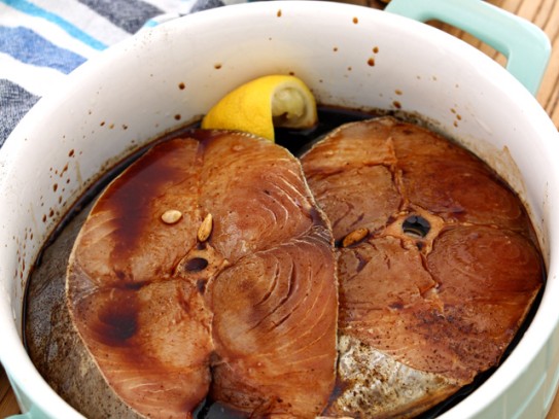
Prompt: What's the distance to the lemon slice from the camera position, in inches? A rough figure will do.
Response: 25

